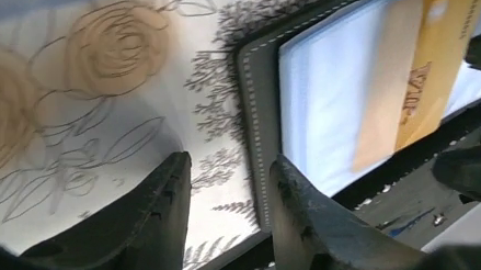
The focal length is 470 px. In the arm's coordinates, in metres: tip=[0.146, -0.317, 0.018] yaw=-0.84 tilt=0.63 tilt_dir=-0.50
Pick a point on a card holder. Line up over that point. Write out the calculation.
Card holder: at (258, 51)
Where the gripper would land: (210, 145)
Gap right in the image: about 0.014 m
Gap up in the image: about 0.033 m
Image right, in the arm's axes = (cos(yaw), sin(yaw)) = (cos(-0.84), sin(-0.84)) = (0.667, -0.745)
Image up, in the arm's axes = (-sin(yaw), cos(yaw)) = (0.745, 0.667)
Move = gap right * image right + gap up * image up = 0.014 * (0.667, -0.745) + 0.033 * (0.745, 0.667) = (0.034, 0.012) m
Target = tip + move = (0.146, -0.317) + (0.034, 0.012) = (0.180, -0.305) m
Distance to move = sqrt(0.034^2 + 0.012^2) = 0.036 m
Lined up already (within 0.02 m)? 0.036 >= 0.02, so no
